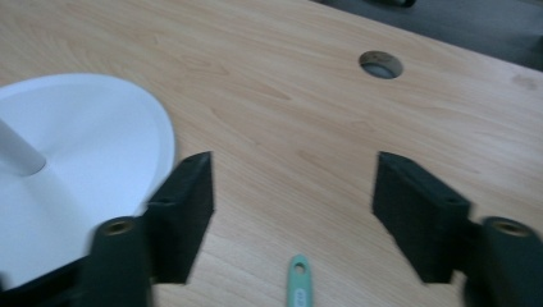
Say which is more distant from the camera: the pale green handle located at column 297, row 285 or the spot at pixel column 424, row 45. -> The spot at pixel column 424, row 45
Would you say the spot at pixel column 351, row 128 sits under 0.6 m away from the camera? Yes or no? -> Yes
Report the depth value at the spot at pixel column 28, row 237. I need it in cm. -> 17.8 cm
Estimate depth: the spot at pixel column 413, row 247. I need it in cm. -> 7.8 cm
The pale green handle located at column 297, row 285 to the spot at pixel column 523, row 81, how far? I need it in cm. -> 33.5 cm
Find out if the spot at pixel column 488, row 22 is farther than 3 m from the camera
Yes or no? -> No
